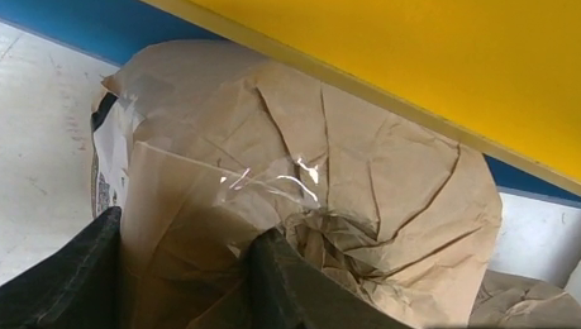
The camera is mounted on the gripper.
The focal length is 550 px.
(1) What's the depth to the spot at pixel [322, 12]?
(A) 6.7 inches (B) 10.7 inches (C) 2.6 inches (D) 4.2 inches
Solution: (D)
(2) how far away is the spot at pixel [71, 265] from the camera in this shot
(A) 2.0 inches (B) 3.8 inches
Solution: (B)
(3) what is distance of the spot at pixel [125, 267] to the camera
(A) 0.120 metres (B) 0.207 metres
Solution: (A)
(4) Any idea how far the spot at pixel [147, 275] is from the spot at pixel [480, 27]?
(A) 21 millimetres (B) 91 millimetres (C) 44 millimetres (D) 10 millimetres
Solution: (B)
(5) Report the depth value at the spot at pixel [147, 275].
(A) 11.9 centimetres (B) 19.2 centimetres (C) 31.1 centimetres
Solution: (A)
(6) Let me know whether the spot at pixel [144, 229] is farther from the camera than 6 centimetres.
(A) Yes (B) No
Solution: (A)
